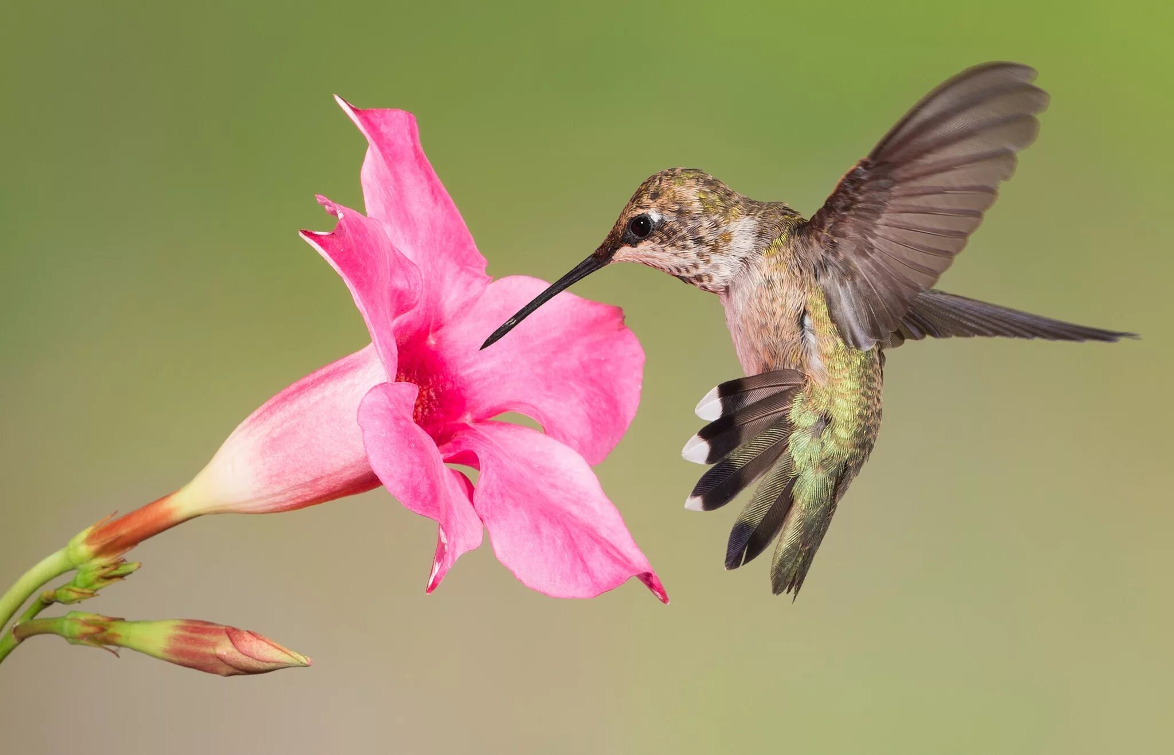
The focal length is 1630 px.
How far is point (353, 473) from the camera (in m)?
0.186
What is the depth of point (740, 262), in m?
0.213
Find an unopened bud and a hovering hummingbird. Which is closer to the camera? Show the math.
Unopened bud: at (173, 641), depth ≈ 18.2 cm
Hovering hummingbird: at (829, 302), depth ≈ 21.8 cm
Comparison: 18.2 < 21.8
Closer to the camera: unopened bud
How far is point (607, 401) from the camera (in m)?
0.209
